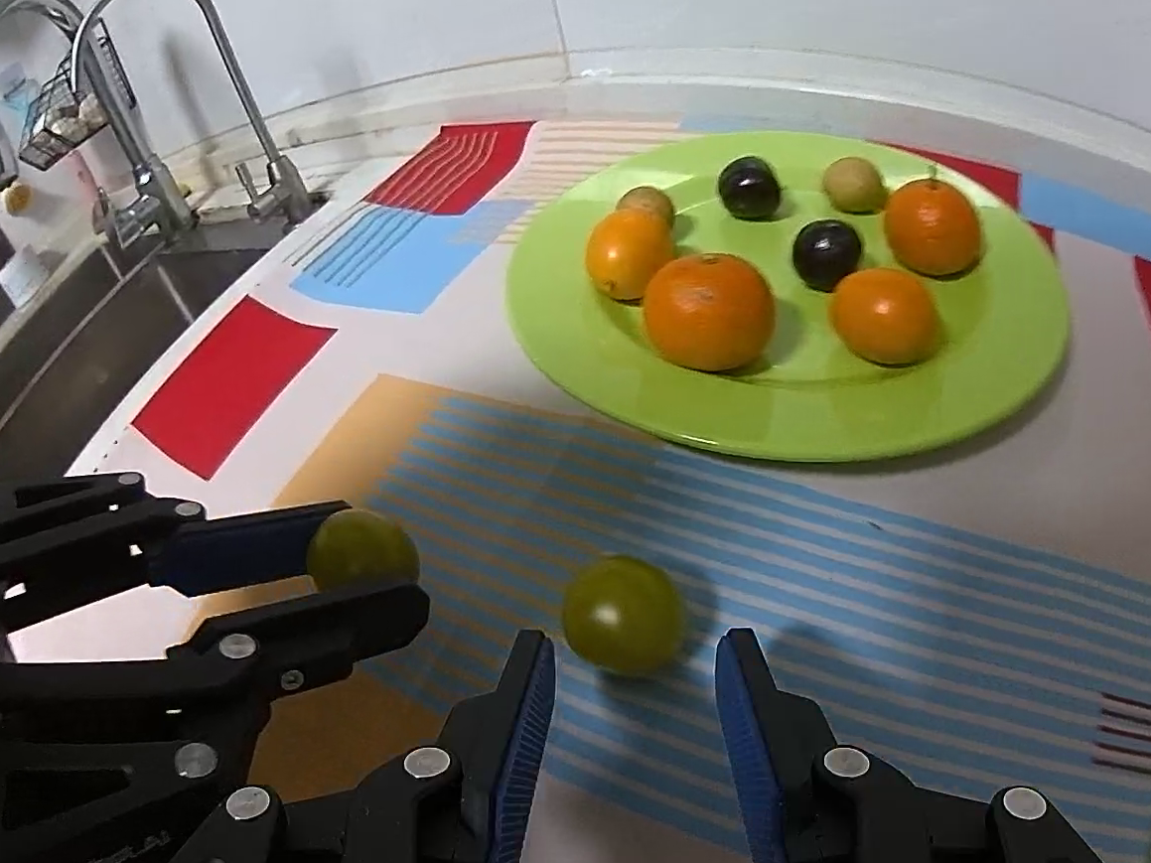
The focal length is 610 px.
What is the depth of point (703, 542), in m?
0.164
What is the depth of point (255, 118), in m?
0.330
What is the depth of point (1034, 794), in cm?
6.3
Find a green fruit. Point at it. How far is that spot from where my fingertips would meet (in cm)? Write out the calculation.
Where the fingertips would meet: pixel (639, 651), depth ~ 12.9 cm
Green fruit: pixel (623, 613), depth ~ 13.2 cm
Ahead = object depth - fingertip depth = 13.2 - 12.9 = 0.3 cm
Right of the fingertips ~ -0.4 cm
Down from the fingertips ~ -0.8 cm
Total distance = sqrt(ahead**2 + right**2 + down**2) = sqrt(0.3**2 + (-0.4)**2 + (-0.8)**2) = 0.9 cm
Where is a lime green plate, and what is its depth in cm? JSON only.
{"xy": [810, 402], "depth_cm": 17.3}
